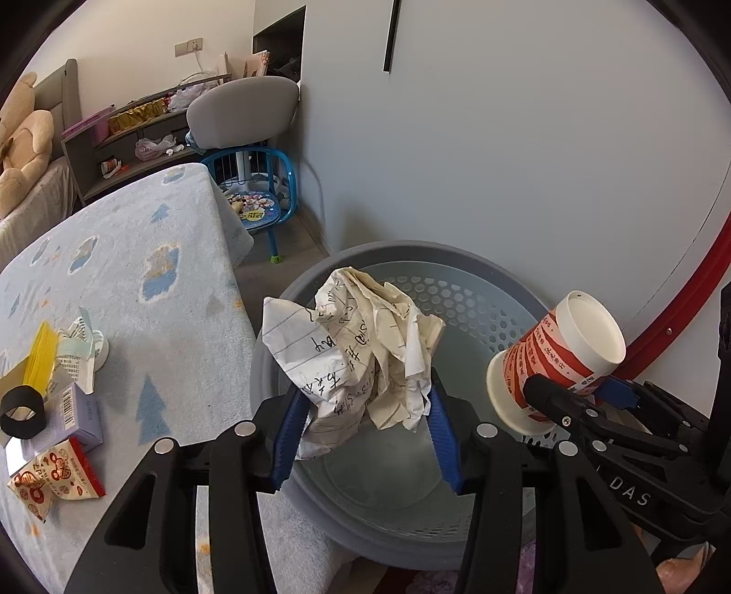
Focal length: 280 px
Depth estimate for the point at (526, 103), please. Answer in centimetres. Digits only.
Answer: 20.9
what is distance between the cup at pixel (562, 361) and the round grey perforated basket at pixel (457, 261)
Answer in centimetres. Digits only.
Answer: 16.1
Looking at this photo, what's the depth of the light blue patterned cover at pixel (137, 274) (centimetres)? Digits only.
Answer: 23.0
The blue stool at pixel (256, 201) — depth (centimetres)? Digits only.
Answer: 81.5
How far off is the point at (203, 420) from whoever took this picture (centimetres)? Digits only.
Answer: 15.6
whats closer to the camera the cup at pixel (562, 361) or the round grey perforated basket at pixel (457, 261)
Answer: cup
